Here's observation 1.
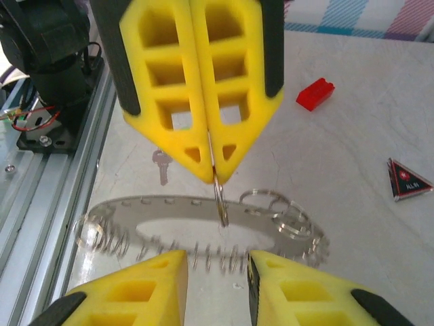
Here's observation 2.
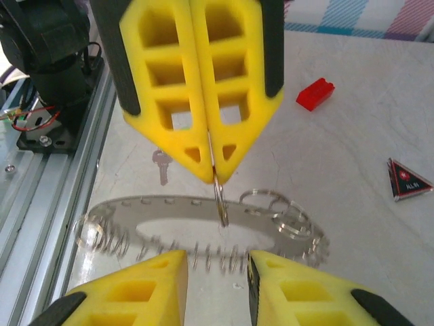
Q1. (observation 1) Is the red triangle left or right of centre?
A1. right

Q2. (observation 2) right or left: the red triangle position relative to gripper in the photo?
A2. right

